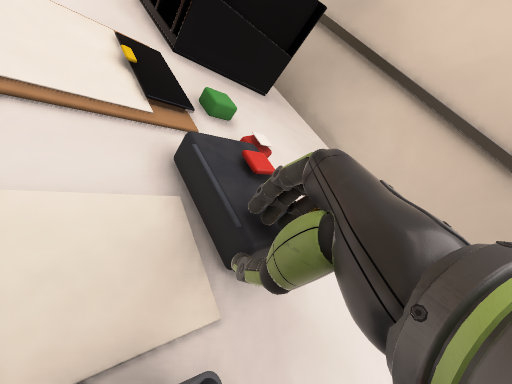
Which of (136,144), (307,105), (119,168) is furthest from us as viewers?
(307,105)

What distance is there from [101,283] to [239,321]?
0.113 m

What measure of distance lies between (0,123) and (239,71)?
0.594 m

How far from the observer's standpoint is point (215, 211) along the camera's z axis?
0.732ft

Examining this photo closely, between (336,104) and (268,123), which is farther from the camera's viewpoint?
(336,104)

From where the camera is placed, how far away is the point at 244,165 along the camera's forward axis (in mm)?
276

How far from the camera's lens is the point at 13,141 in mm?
179

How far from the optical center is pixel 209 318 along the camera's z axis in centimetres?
17.8

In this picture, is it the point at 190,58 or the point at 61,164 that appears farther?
the point at 190,58

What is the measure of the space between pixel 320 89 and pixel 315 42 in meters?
0.217

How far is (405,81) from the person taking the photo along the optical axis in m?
0.770

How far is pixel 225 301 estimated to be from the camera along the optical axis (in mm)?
199

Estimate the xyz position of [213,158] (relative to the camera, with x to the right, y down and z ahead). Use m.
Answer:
(-0.047, -0.037, 0.244)

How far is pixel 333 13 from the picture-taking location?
37.19 inches

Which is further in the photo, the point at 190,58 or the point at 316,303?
the point at 190,58

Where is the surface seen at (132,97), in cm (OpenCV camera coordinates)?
(-16.4, -12.6, 29.5)

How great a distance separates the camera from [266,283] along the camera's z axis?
4.79 inches

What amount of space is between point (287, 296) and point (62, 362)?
190 millimetres

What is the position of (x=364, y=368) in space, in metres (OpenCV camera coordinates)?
(0.120, 0.196, 0.246)

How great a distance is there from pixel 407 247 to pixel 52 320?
7.08 inches

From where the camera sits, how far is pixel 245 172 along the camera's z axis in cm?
26.6

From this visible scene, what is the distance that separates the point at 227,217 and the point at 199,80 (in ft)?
1.413

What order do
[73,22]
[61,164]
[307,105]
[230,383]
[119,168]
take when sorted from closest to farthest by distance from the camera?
[230,383] → [61,164] → [119,168] → [73,22] → [307,105]
